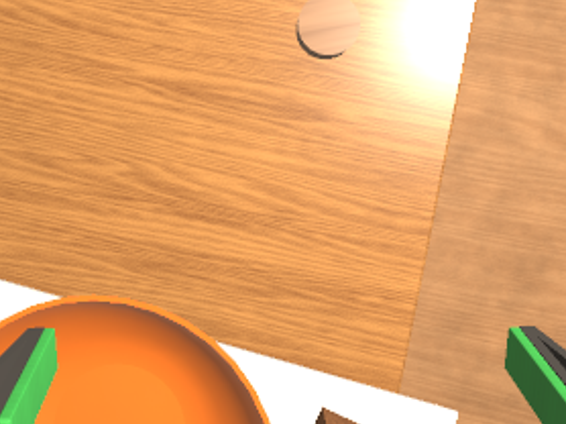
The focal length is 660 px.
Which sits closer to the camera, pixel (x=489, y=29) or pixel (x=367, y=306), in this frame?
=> Pixel (x=367, y=306) is in front.
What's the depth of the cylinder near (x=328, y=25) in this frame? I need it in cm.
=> Its depth is about 36.4 cm.
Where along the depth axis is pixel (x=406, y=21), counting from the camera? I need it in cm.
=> 38.7 cm, roughly.
